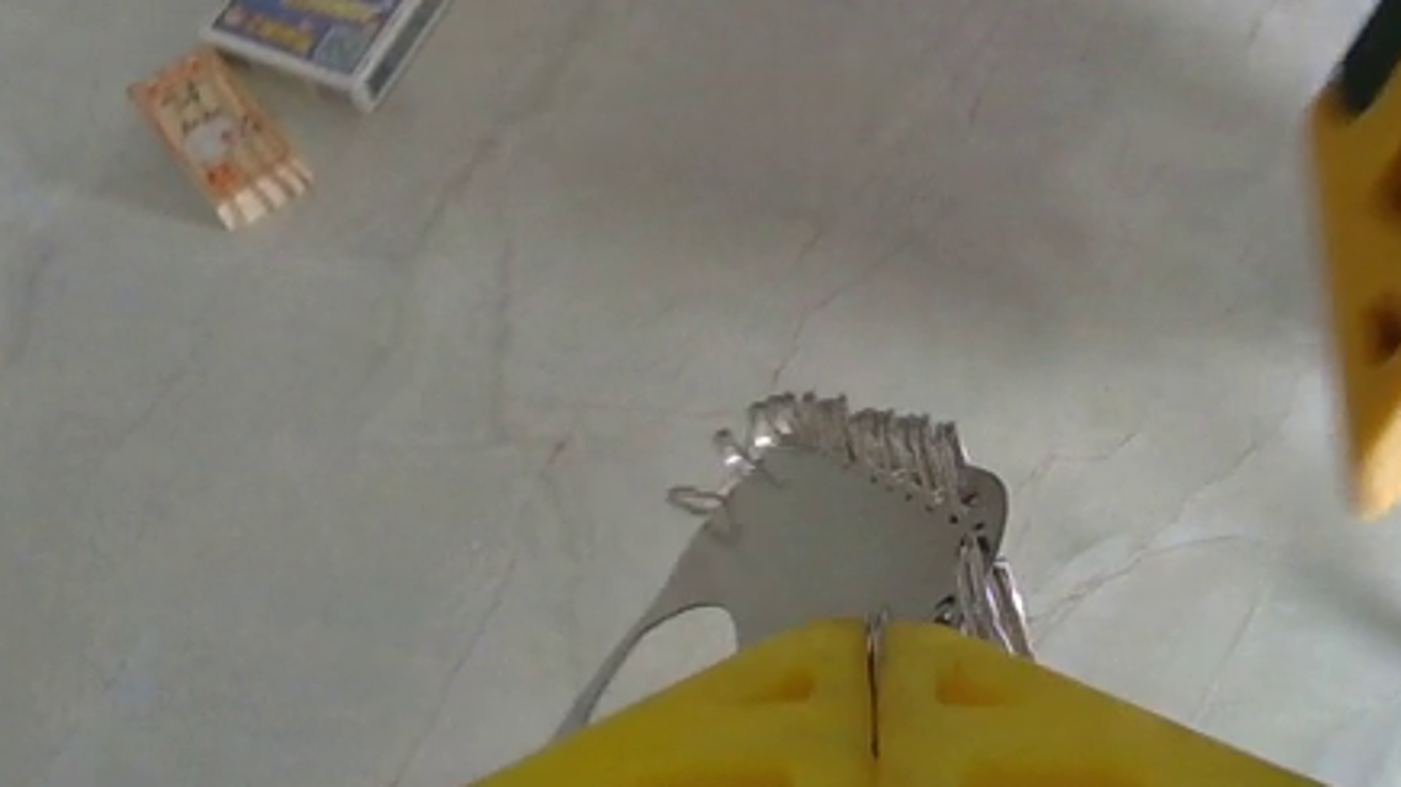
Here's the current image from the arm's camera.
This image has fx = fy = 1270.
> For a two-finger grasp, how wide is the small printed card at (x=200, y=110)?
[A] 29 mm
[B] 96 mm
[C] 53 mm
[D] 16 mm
[A]
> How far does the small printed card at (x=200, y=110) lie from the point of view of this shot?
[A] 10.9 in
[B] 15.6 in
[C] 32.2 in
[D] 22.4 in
[B]
